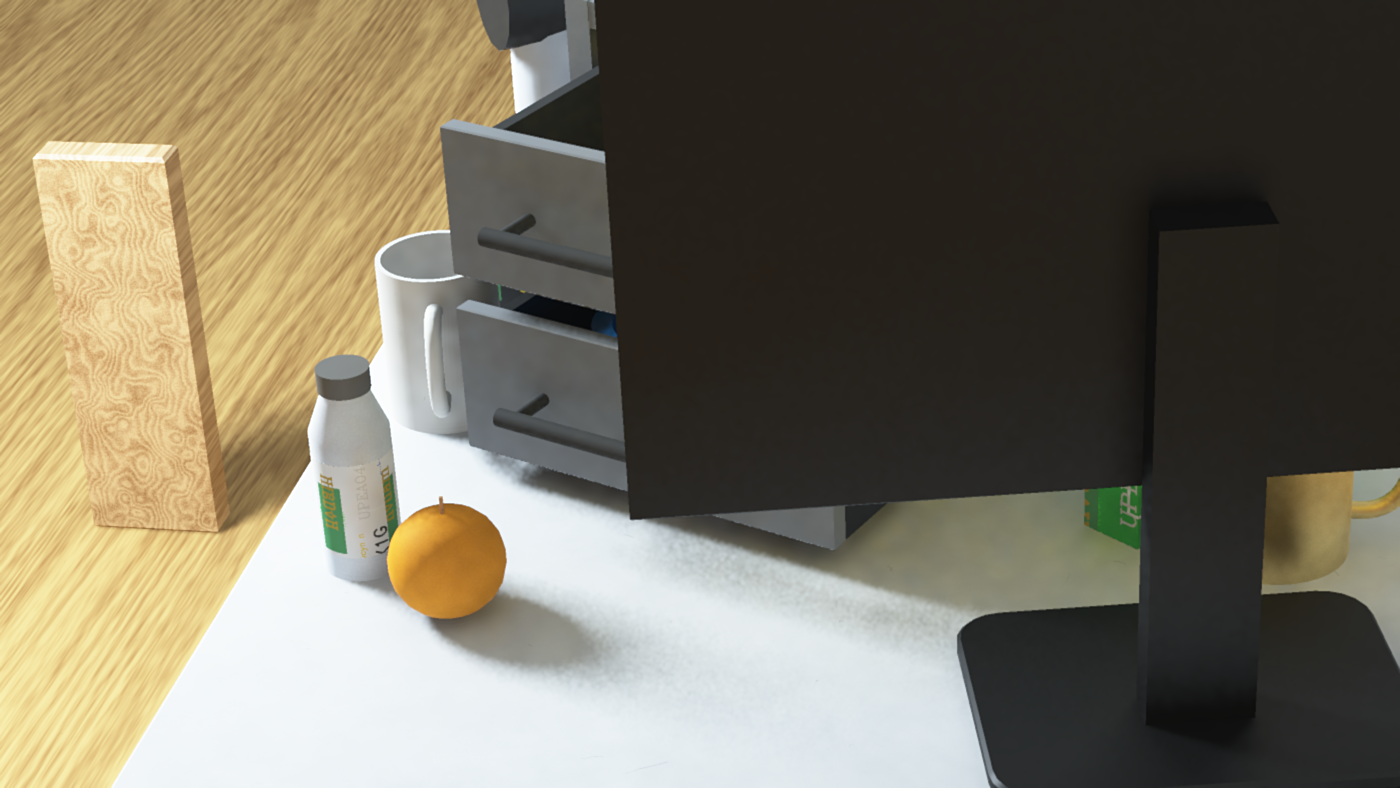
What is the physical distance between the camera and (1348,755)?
1418 millimetres

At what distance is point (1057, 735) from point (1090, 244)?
256 millimetres

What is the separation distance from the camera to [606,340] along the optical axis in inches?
64.20

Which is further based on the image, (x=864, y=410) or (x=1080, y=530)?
(x=1080, y=530)

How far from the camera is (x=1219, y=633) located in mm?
1425

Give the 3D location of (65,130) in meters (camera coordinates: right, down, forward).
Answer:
(-0.926, -0.384, 4.251)

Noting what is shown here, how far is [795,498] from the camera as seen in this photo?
4.619 feet

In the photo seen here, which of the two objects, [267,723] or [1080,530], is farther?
[1080,530]

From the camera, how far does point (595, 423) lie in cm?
165.5

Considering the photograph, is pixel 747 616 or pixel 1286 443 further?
pixel 747 616

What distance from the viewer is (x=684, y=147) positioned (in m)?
1.320

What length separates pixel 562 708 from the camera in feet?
4.936

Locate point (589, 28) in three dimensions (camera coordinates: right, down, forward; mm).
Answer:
(-66, -219, 1745)

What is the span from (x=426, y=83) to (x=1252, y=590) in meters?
3.061

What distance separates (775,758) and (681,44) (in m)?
0.376

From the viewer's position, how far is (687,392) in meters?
1.378

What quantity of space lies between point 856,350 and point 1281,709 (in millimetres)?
292

